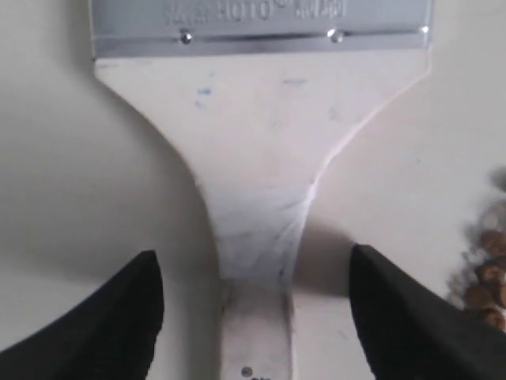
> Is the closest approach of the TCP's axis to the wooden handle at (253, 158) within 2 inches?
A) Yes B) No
A) Yes
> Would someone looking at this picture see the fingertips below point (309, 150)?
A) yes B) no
A) yes
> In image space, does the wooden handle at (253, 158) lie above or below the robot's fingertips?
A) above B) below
A) above
